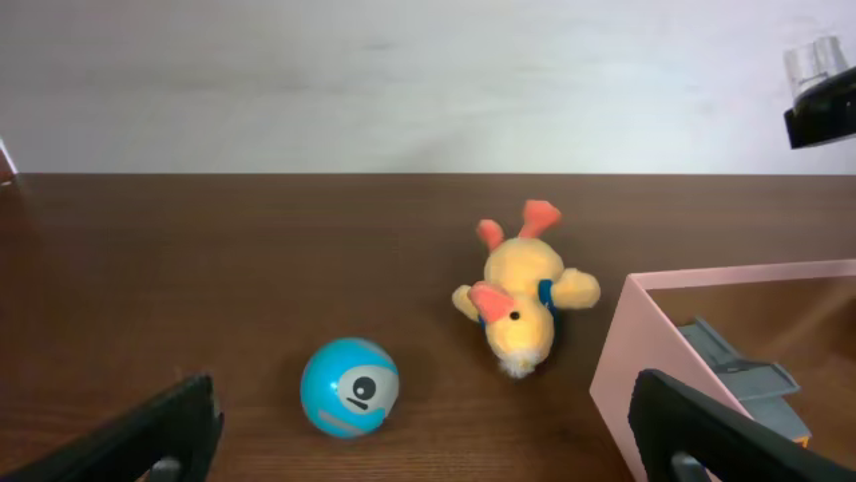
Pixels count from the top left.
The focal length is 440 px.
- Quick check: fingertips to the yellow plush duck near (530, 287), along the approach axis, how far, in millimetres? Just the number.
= 209
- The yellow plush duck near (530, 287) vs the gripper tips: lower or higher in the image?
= Higher
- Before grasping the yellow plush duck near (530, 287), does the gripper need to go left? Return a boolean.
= False
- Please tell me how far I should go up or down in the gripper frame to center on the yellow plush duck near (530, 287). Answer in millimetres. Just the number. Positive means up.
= -102
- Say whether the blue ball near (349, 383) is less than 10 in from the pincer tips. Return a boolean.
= True
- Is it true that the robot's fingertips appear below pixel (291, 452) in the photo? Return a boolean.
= False
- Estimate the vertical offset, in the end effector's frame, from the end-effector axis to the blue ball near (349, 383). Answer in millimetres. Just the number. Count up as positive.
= -104
